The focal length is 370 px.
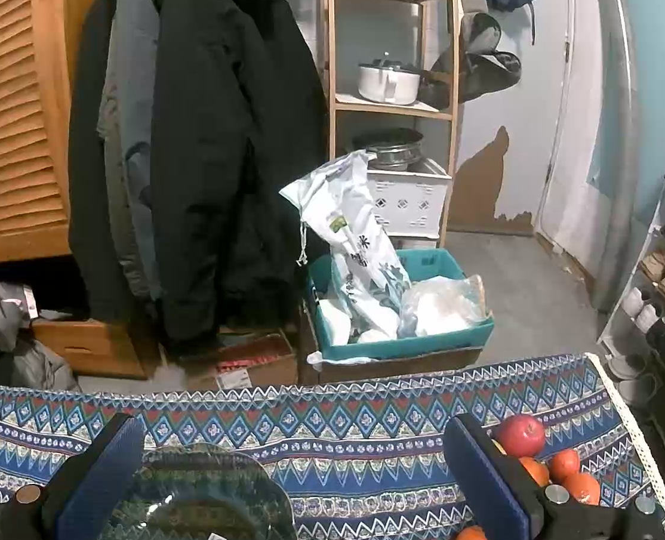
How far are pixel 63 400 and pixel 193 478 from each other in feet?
0.839

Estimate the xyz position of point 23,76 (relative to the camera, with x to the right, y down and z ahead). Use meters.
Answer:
(-0.571, -0.405, 0.442)

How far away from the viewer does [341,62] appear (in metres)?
0.933

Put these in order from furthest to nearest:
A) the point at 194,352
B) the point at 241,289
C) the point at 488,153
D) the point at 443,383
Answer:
the point at 488,153
the point at 194,352
the point at 241,289
the point at 443,383

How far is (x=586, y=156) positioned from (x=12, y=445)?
7.364ft

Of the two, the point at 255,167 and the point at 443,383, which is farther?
the point at 255,167

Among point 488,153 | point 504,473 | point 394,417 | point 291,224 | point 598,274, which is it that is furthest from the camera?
point 488,153

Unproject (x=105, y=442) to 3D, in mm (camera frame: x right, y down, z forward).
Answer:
(-59, 45, 75)

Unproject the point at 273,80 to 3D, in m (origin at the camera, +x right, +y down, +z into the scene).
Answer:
(-0.096, -0.341, 0.585)

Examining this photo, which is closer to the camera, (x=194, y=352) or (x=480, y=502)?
(x=480, y=502)

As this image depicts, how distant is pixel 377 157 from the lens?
90.1 cm

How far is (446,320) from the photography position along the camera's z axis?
0.695 metres

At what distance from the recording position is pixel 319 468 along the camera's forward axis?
1.274 ft

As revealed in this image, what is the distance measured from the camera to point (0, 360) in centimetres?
59.5

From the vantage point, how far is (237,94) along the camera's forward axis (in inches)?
21.69

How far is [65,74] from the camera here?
0.466 meters

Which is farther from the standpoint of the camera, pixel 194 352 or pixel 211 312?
pixel 194 352

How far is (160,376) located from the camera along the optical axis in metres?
0.925

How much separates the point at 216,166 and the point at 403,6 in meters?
0.793

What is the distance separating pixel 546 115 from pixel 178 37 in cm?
175.3

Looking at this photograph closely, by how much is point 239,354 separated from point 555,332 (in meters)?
1.165

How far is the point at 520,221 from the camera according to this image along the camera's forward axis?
6.051ft

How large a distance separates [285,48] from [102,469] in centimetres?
86.2
